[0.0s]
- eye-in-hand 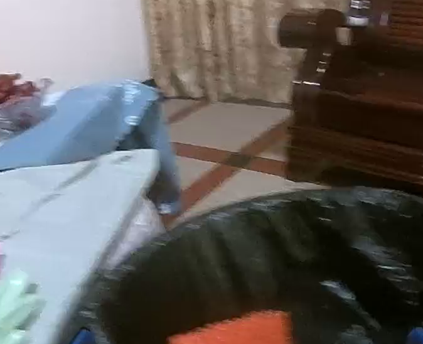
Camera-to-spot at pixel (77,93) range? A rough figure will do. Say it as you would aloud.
one hundred thirteen centimetres
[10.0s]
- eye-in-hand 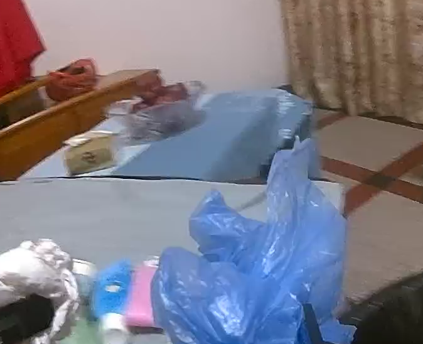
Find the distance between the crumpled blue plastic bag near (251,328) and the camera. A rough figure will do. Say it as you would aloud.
eleven centimetres
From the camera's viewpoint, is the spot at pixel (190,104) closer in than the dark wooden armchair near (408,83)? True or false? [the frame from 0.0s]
false
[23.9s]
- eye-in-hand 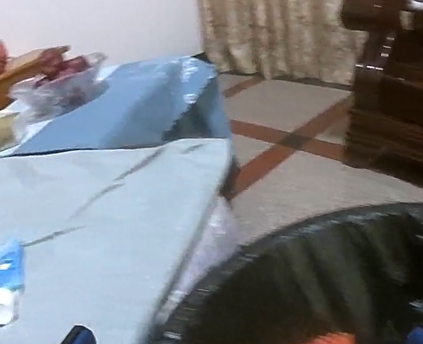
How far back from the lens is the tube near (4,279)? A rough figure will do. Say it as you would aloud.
thirty-six centimetres
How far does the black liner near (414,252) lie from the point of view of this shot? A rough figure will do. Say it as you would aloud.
thirty centimetres
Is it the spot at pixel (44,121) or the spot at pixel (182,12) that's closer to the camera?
the spot at pixel (44,121)
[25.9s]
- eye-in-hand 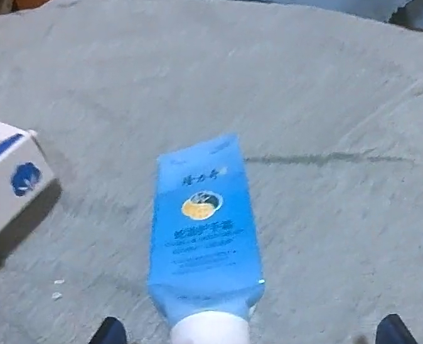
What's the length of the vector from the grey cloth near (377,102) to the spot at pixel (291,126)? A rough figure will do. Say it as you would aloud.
six centimetres
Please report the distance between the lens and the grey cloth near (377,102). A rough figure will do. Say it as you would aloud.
twenty-two centimetres
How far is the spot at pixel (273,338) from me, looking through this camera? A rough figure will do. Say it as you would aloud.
thirteen centimetres
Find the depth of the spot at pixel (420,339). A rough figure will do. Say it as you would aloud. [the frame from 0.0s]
nine centimetres
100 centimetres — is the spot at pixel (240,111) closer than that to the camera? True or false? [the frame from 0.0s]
false
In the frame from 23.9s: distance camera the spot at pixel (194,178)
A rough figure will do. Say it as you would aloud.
forty-four centimetres
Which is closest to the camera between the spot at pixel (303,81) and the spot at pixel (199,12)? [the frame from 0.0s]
the spot at pixel (303,81)
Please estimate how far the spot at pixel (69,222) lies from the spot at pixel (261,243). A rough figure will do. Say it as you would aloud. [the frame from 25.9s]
ten centimetres
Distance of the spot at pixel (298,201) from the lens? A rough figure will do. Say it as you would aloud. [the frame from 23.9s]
one hundred twenty-three centimetres
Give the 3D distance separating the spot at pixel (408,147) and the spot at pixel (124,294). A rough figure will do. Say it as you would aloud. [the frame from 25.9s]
sixteen centimetres
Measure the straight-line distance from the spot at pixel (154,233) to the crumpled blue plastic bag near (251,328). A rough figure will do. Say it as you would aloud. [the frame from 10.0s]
forty-three centimetres
